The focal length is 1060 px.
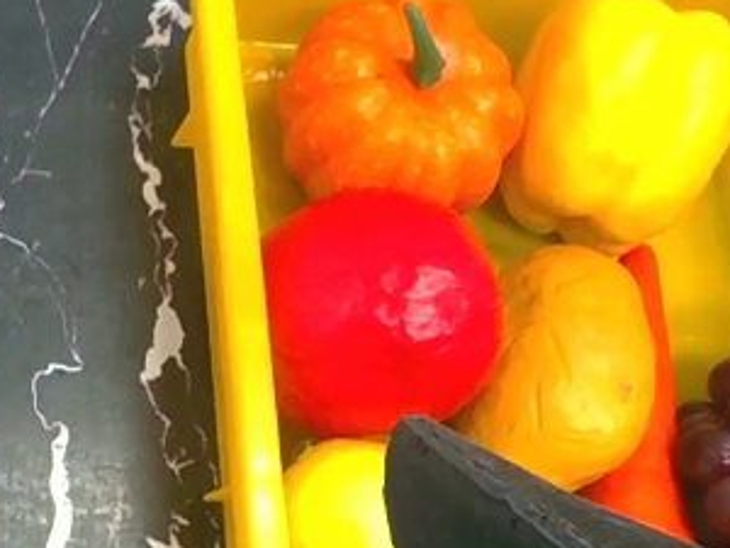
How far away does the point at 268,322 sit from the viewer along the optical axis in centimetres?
31.3

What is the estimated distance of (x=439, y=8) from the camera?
0.37 metres

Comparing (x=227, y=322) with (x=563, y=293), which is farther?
(x=563, y=293)

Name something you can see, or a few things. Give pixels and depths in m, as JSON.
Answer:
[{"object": "red fruit", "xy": [378, 308], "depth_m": 0.311}, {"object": "yellow pepper", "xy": [631, 113], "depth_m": 0.383}, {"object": "orange pumpkin", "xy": [400, 91], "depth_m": 0.358}]

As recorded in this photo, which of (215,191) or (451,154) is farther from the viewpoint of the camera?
(451,154)

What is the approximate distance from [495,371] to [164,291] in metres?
0.11

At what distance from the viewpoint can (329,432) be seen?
12.79 inches

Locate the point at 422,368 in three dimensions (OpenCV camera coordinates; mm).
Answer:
(15, 28, 318)

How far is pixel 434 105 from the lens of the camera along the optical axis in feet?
1.19

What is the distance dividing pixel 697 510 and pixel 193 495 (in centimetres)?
16.3

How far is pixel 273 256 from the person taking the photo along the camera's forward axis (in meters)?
0.32

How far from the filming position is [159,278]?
36.2 centimetres

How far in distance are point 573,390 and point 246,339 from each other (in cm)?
10.4

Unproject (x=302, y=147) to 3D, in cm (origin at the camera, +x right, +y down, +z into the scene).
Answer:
(-2.2, -4.2, 35.9)

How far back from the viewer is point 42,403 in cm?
33.0

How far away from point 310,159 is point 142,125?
6.5cm

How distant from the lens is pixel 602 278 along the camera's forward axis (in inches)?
14.31

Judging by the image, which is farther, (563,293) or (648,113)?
(648,113)
